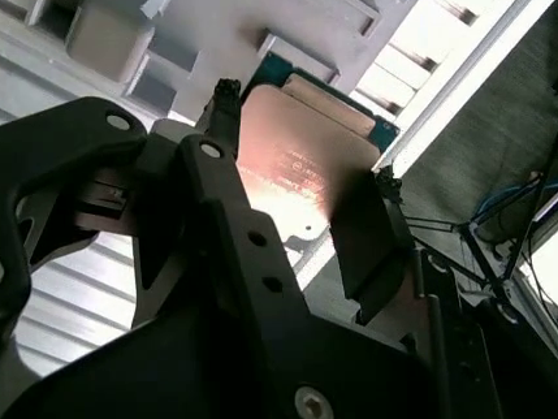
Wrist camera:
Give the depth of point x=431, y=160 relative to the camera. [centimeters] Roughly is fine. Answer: about 140 cm
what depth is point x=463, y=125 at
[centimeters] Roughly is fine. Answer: about 134 cm
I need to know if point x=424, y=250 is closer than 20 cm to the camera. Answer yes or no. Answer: yes
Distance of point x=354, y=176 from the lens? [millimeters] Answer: about 151 mm
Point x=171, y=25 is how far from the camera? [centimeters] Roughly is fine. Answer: about 34 cm
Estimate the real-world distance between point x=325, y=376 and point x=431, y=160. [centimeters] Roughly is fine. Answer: about 140 cm
